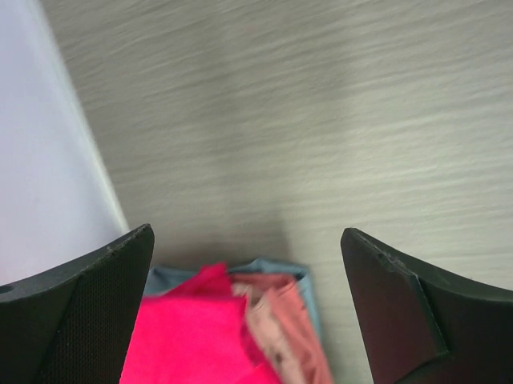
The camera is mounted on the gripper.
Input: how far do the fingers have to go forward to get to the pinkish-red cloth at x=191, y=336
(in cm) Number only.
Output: 1.6
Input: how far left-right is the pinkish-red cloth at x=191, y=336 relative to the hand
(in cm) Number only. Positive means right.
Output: -6.8
